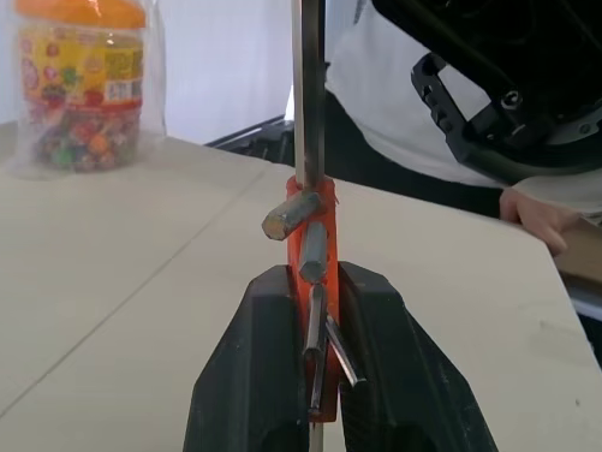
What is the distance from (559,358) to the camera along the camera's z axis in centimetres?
42.2

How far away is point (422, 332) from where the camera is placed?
0.073 m

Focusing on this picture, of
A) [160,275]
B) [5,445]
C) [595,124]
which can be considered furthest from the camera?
[160,275]

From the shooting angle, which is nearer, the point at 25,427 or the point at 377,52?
the point at 25,427

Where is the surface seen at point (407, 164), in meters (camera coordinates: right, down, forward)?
(0.180, -0.104, 0.822)

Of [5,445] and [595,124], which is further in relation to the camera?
[5,445]

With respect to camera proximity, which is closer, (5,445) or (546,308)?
(5,445)

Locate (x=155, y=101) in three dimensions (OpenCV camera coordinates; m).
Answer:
(-0.206, -0.177, 0.670)

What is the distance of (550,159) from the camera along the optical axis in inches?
5.31

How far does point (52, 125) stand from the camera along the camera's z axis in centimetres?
57.9

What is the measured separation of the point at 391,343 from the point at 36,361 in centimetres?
31.1

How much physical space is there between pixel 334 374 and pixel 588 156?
3.93 inches

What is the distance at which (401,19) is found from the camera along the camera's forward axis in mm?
105

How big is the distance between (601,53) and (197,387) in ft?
0.357

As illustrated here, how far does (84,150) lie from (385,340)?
616 millimetres

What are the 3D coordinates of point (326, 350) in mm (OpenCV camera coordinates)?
(4, 19, 74)

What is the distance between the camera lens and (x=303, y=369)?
65 mm

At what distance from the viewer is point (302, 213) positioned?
82 millimetres

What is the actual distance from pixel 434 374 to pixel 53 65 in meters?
0.613

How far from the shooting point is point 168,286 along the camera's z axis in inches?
16.03

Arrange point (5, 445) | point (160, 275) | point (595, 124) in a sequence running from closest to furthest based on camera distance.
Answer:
point (595, 124)
point (5, 445)
point (160, 275)

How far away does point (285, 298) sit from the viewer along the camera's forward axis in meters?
0.077
